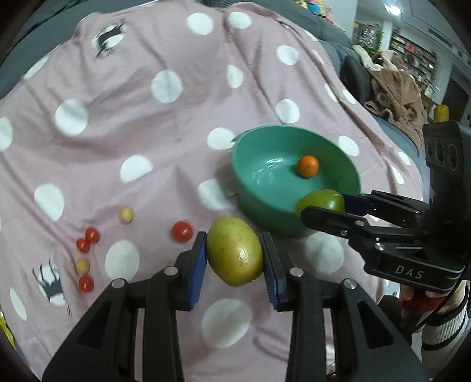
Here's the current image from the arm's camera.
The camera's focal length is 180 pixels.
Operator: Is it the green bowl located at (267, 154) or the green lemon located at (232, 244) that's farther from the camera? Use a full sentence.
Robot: Of the pair the green bowl located at (267, 154) and the green lemon located at (232, 244), the one farther out is the green bowl.
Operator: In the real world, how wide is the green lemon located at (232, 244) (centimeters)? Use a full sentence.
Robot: The green lemon located at (232, 244) is roughly 3.2 cm across.
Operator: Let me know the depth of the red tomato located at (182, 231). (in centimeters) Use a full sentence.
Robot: From the look of it, the red tomato located at (182, 231) is 23.8 cm from the camera.
